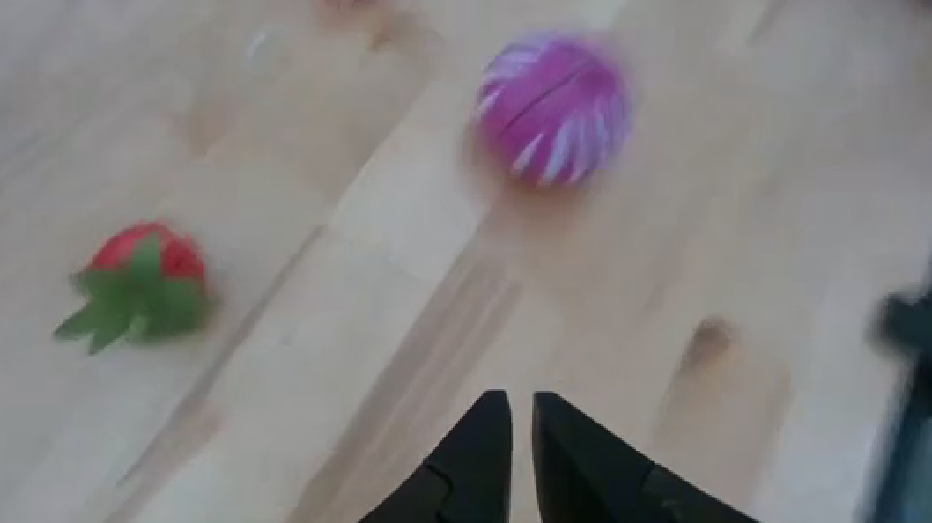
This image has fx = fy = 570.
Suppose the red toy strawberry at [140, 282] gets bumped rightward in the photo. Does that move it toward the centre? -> yes
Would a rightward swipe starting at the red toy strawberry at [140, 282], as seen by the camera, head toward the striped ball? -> yes
